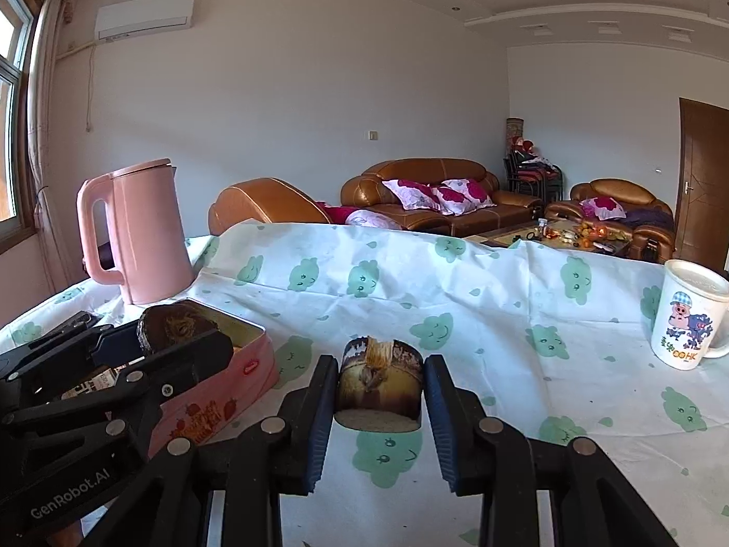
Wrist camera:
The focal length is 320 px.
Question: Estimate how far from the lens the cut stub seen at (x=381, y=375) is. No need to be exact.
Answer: The cut stub seen at (x=381, y=375) appears at a camera distance of 11 cm.

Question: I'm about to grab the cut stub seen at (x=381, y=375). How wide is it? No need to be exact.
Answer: Measured across, the cut stub seen at (x=381, y=375) comes to 3 cm.

